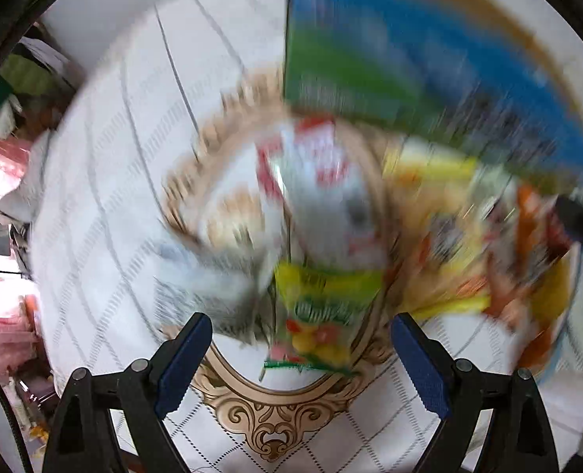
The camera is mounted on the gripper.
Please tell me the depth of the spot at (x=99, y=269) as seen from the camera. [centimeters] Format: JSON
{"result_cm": 13.5}
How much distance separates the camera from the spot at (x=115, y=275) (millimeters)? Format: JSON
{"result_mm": 136}
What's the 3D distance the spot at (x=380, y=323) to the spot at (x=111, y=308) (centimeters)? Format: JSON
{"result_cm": 19.0}
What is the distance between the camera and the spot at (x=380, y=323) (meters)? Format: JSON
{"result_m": 0.141}
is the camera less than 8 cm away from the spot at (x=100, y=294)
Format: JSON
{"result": false}
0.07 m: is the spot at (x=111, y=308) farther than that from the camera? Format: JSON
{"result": true}
